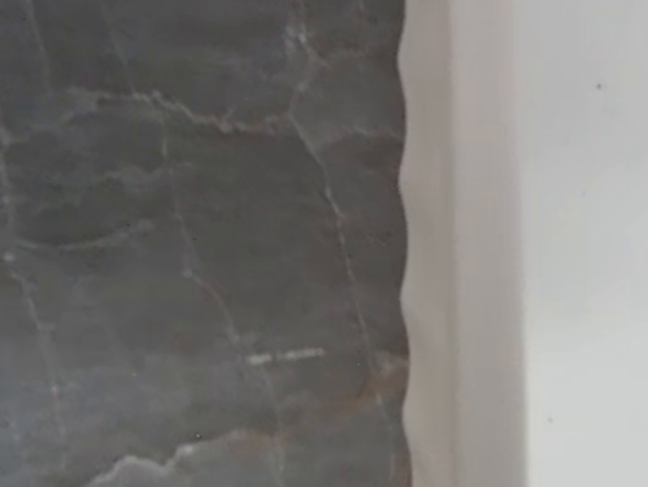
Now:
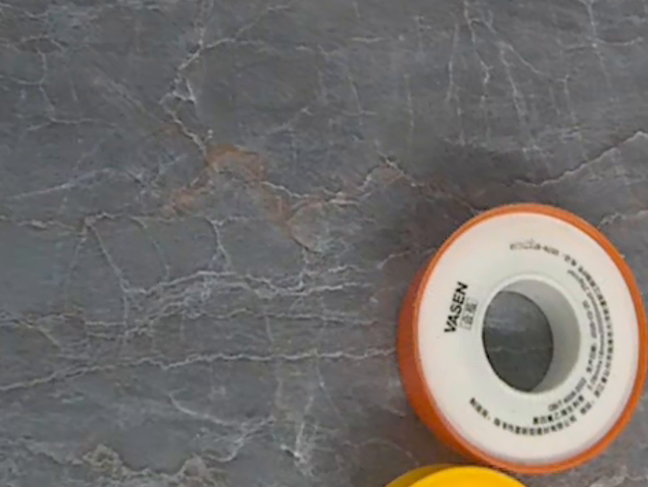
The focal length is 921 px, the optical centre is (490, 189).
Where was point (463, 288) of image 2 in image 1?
out of view
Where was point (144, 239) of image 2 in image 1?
out of view
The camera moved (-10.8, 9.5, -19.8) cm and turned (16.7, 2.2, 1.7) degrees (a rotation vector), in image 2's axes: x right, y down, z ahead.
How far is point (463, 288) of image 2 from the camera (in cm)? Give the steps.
Same point in image 1: out of view, so can't triangulate
Estimated depth ≈ 25.9 cm
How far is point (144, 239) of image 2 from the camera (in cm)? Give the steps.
Same point in image 1: out of view, so can't triangulate
Estimated depth ≈ 25.7 cm
